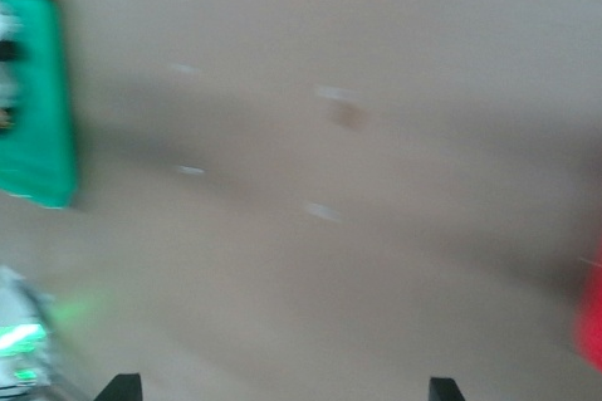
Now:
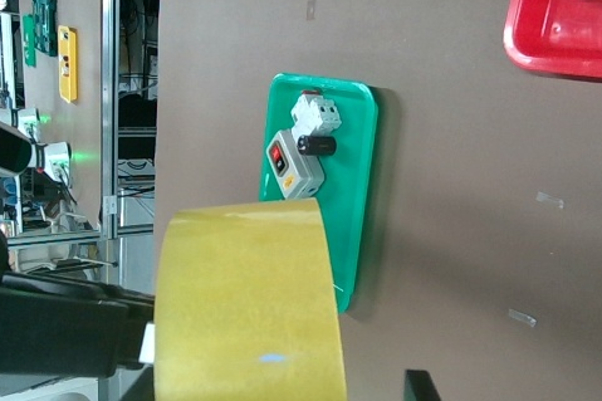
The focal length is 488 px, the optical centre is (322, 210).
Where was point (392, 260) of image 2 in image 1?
[99, 149]
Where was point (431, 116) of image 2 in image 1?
[97, 9]
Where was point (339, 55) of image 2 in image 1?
out of view
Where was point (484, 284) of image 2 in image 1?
[164, 150]
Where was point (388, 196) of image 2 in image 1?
[82, 91]
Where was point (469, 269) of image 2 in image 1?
[152, 141]
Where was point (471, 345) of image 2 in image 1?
[168, 203]
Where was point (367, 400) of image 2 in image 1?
[111, 279]
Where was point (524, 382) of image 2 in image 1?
[205, 220]
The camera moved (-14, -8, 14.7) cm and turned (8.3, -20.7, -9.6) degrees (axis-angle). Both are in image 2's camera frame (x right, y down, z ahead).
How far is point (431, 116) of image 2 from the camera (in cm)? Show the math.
In image 1: (97, 9)
Lens distortion: small
With the camera's turn undone = (97, 9) rotated by (-8.3, 20.7, 9.6) degrees = (318, 84)
Shift in x = 318 − 431 = -113 px
Pixels from centre = 318 − 322 = -4 px
Depth = (focal length × move right − pixels from centre × move ahead) / shift = (488 × (-14) − (-4) × 14.7) / (-113) = (-6832 − (-58.8)) / (-113) = -6773.2 / (-113) = 59.9 cm
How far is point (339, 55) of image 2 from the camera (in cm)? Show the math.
In image 1: out of view, so can't triangulate
Depth ≈ 71.9 cm
